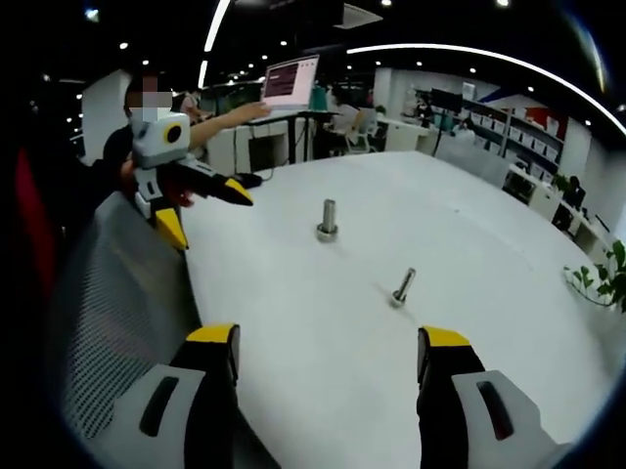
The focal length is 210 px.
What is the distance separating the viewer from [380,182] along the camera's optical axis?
57.5 cm

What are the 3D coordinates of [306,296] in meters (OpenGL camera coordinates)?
(-0.017, -0.072, -0.251)

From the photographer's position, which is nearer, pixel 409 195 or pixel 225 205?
pixel 225 205

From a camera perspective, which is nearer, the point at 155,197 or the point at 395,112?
the point at 155,197

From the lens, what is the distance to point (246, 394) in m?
0.147

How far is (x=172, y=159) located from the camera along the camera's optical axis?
20.4cm

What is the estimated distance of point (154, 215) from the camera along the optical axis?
6.11 inches

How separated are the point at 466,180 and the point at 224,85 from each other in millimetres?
5554

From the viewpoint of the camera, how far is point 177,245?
6.36 inches

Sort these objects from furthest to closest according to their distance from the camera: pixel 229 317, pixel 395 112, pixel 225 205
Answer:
pixel 395 112 → pixel 225 205 → pixel 229 317

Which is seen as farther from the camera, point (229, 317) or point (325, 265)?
point (325, 265)

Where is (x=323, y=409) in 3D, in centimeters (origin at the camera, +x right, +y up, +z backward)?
(0.3, -15.6, -14.1)

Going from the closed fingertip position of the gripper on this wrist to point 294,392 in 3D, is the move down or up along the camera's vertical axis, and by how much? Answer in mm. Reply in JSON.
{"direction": "down", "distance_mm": 83}

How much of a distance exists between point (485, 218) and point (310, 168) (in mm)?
560

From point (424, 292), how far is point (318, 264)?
0.516 ft

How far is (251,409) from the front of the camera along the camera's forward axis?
0.135 meters

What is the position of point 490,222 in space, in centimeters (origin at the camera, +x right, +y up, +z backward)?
(47.7, 4.6, -43.7)

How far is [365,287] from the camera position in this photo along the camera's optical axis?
10.42 inches

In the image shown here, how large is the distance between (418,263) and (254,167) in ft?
7.193

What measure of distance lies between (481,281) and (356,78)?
599.2 cm

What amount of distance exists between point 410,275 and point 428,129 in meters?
4.326

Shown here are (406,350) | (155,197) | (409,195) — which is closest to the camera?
(155,197)

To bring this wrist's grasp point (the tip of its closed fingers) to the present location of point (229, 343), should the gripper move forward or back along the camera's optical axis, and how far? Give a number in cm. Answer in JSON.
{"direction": "back", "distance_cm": 4.9}

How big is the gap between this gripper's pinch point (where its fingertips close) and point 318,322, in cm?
10.1

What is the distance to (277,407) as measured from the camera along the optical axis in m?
0.140

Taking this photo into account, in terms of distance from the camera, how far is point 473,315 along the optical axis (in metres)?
0.217

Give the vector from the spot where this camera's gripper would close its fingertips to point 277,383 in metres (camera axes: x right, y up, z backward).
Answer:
(-0.045, -0.077, -0.035)
